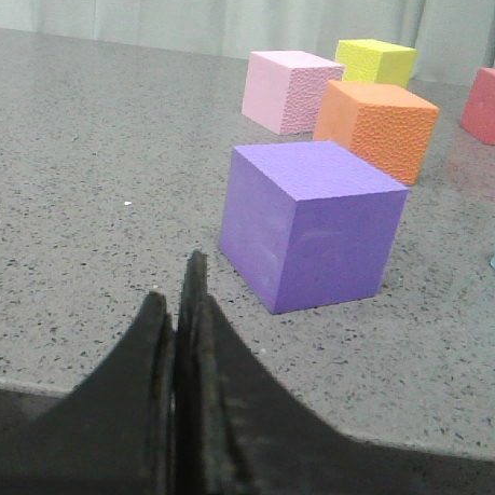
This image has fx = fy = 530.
Looking at the block at pixel 312,214, how wide is it? Tell me briefly. Looks like 8.3 centimetres.
